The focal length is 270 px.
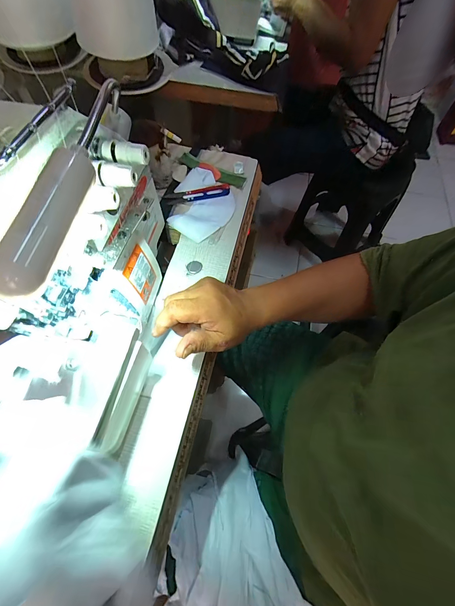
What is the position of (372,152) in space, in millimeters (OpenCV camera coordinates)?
(464, -480, 873)

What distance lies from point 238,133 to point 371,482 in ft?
2.950

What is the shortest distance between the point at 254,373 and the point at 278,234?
4.375 feet

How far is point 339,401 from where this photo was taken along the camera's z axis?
32.0cm

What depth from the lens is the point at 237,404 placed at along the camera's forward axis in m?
1.027

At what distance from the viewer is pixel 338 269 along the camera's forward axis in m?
0.389

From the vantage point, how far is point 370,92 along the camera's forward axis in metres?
0.796

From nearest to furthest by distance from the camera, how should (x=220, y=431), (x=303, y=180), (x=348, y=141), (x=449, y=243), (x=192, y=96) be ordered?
1. (x=449, y=243)
2. (x=192, y=96)
3. (x=348, y=141)
4. (x=220, y=431)
5. (x=303, y=180)

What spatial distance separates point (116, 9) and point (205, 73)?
0.482 meters

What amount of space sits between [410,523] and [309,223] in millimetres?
1457

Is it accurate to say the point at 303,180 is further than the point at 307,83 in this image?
Yes

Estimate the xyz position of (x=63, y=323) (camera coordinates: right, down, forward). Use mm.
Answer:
(-147, 18, 244)

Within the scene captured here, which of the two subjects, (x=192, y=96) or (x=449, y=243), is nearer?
(x=449, y=243)

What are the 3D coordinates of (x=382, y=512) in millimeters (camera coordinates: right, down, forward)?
(128, 173, 225)

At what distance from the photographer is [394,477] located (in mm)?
225

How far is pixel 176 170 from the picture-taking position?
51.1 centimetres

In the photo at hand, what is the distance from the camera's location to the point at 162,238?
47.9cm

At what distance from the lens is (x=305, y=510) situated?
32.2 cm

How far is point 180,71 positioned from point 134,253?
0.671m

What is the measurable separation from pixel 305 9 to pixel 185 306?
3.061ft

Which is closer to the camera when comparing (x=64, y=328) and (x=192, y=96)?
(x=64, y=328)

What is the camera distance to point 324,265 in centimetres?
40.3

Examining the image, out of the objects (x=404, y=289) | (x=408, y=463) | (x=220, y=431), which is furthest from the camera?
(x=220, y=431)
